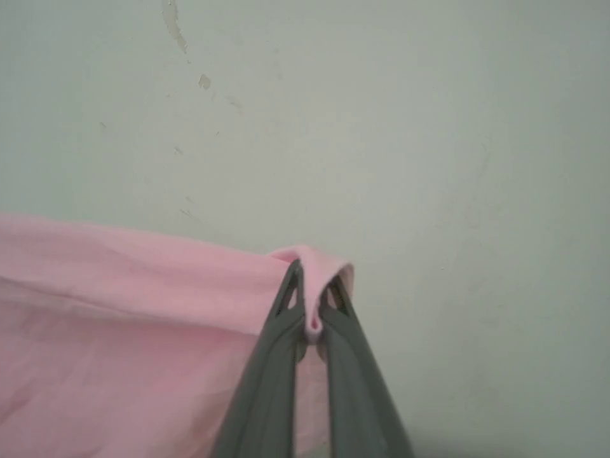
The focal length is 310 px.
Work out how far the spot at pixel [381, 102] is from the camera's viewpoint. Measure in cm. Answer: 39.1 centimetres
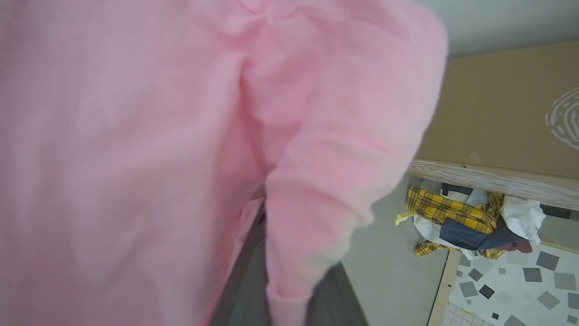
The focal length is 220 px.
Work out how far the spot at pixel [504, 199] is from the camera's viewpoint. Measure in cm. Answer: 77.6 centimetres
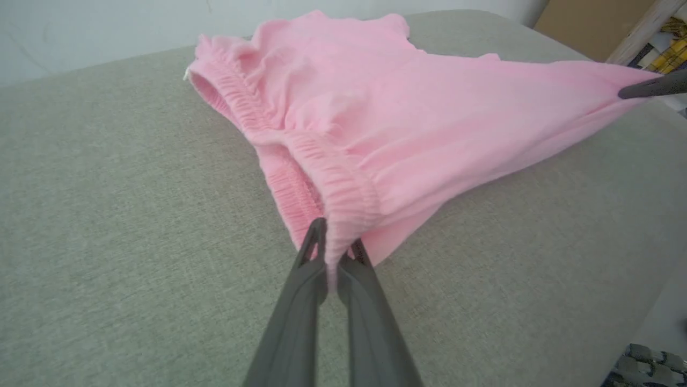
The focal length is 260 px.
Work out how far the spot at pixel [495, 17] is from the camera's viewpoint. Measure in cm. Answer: 49.4 centimetres
